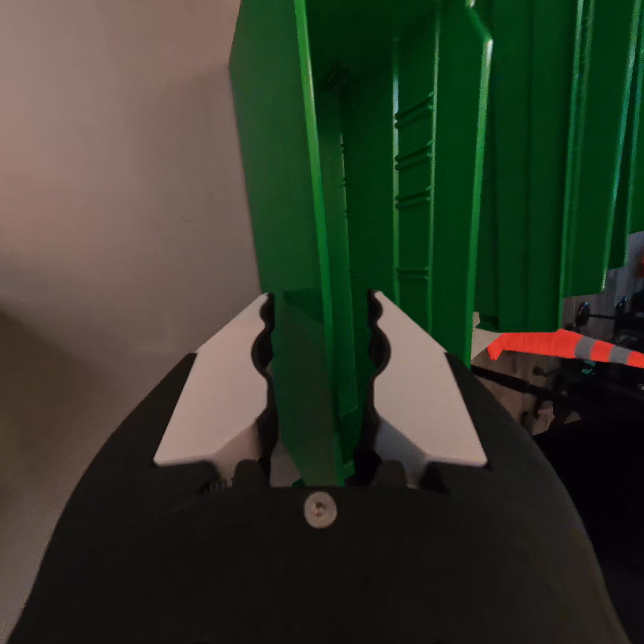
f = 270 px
Please report the distance between the lens and the green plastic bin at x=313, y=195.

9.5 cm.

Pixel x=497, y=557 is how far from the green plastic bin at x=313, y=195?

10.2 cm.

How much further away from here is pixel x=615, y=336 than pixel x=497, y=557?

220.8 cm.

Between pixel x=476, y=288 and pixel x=213, y=459, which is nearer the lens?

Pixel x=213, y=459.

Measure pixel x=615, y=336 to pixel x=618, y=504, straight line.

296.1 cm.

Give me the range from the camera to pixel x=472, y=426.

6.8 cm.

Pixel x=618, y=504 — depth?

24.5 cm.

